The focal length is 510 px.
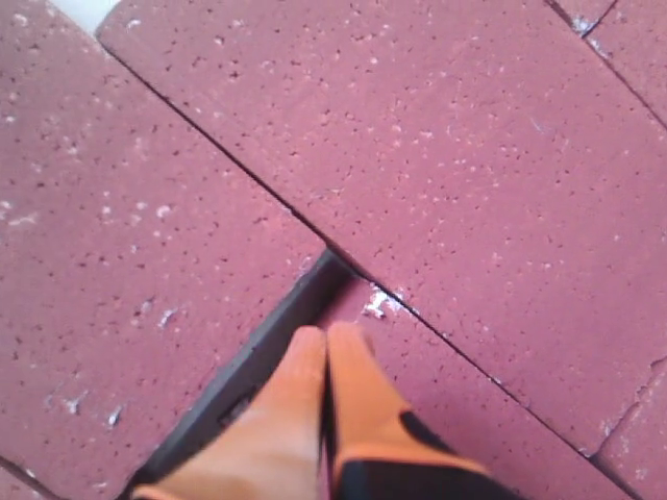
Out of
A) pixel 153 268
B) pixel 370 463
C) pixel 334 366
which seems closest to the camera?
pixel 370 463

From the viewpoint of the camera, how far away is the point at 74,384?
0.541 ft

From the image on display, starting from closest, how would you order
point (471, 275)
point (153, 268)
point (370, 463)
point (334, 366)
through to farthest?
1. point (370, 463)
2. point (334, 366)
3. point (153, 268)
4. point (471, 275)

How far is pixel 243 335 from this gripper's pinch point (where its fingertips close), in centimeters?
6.2

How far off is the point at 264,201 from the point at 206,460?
115 mm

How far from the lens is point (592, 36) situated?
0.19m

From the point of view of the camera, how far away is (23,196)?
0.16 m

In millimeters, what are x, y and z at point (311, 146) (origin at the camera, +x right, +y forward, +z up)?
(-7, 177, 28)

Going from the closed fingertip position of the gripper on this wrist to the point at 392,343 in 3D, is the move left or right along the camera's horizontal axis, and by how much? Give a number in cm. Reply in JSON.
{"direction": "right", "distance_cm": 2.2}

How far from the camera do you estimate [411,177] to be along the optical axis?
184mm

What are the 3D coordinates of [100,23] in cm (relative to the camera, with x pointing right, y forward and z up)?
(-7.3, 16.3, 6.4)

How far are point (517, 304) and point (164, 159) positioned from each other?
13.7cm

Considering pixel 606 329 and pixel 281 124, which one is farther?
pixel 606 329

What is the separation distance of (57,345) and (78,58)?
0.09 meters

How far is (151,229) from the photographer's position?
6.58 inches

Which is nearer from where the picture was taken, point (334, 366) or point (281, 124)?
point (334, 366)

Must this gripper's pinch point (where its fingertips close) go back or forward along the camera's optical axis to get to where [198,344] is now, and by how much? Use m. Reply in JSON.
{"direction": "forward", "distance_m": 0.052}

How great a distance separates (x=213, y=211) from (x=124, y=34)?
6.2 cm

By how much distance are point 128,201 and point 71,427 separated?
0.07 meters

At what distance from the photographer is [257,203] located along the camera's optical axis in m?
0.17

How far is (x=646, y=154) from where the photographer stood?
0.20 meters

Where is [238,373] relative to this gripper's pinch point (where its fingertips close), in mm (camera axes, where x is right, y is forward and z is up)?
(-32, 55, -17)

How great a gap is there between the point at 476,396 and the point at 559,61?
128 millimetres

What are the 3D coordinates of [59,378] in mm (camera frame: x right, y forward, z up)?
(-86, 164, -47)

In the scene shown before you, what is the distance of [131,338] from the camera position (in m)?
0.17

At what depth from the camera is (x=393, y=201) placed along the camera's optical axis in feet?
0.60
